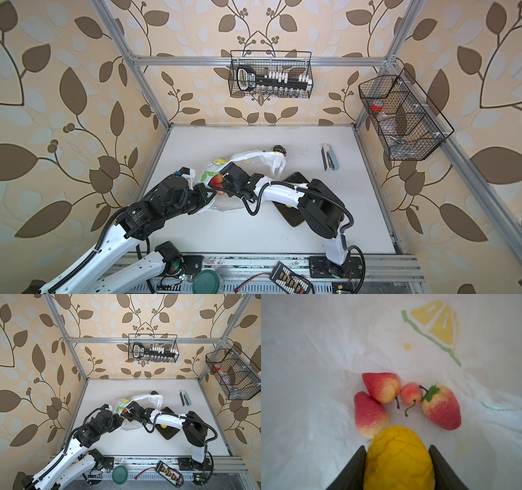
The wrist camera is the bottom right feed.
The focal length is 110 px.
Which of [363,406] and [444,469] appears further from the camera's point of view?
[363,406]

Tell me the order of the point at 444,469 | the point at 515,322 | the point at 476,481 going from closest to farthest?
the point at 444,469 → the point at 476,481 → the point at 515,322

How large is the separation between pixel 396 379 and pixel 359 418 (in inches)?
3.34

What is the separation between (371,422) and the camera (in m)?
0.158

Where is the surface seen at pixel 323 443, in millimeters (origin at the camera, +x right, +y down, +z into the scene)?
(-113, 81, 194)

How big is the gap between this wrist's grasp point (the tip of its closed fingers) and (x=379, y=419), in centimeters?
7.1

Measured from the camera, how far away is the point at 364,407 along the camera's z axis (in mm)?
168

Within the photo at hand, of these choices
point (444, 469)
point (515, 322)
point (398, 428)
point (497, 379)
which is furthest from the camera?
point (515, 322)

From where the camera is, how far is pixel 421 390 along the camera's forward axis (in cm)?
19.2

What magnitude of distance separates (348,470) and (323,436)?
0.522 ft

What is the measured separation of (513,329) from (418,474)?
0.393 m

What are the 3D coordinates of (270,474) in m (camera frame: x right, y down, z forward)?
(-0.187, 0.120, 0.185)

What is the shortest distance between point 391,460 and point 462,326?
0.322 m

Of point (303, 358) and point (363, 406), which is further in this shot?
point (303, 358)

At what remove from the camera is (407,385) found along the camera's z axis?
18.8 cm

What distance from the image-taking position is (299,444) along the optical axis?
0.195 metres

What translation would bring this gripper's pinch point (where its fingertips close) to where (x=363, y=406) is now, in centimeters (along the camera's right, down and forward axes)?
(-4.7, -2.8, 7.3)

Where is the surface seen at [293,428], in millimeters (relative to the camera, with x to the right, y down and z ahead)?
(-171, 59, 203)

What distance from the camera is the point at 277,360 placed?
0.806 ft

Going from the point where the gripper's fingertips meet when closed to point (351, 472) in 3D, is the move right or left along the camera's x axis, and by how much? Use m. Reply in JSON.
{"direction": "left", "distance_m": 0.028}

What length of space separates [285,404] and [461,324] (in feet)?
1.360

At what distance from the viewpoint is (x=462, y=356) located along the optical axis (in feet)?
0.767

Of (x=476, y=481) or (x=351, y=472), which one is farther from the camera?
(x=476, y=481)

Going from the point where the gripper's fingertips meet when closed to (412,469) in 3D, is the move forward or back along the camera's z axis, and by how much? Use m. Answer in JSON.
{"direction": "back", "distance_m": 0.029}

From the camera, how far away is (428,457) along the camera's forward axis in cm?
7.7

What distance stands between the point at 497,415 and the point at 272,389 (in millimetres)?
430

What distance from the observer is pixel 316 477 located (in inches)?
7.07
